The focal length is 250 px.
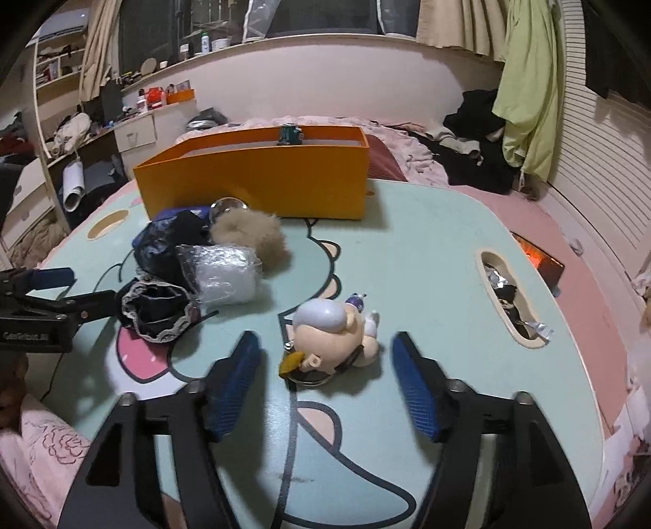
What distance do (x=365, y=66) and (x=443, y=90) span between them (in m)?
0.44

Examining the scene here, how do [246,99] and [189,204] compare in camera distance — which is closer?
[189,204]

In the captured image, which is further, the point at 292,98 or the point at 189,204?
the point at 292,98

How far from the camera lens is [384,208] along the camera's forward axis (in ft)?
0.74

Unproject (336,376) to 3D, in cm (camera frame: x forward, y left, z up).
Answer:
(10.8, -0.5, -4.6)

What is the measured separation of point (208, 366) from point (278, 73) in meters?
1.37

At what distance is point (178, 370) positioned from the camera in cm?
10.6

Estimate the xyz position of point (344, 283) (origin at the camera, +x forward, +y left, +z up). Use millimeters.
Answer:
(153, -12, -6)

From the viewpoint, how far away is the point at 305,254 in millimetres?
174

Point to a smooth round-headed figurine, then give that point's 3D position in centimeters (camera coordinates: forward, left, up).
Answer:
[332,338], at (9.3, -0.3, -2.4)

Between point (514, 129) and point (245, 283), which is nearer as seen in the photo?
point (245, 283)

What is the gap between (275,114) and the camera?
1114mm

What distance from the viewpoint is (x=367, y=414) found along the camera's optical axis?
3.70 inches

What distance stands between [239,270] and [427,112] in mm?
1446

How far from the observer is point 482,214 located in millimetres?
233

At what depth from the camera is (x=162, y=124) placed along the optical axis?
41.33 inches

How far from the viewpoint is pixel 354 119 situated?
3.429ft

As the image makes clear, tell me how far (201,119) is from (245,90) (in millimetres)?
285
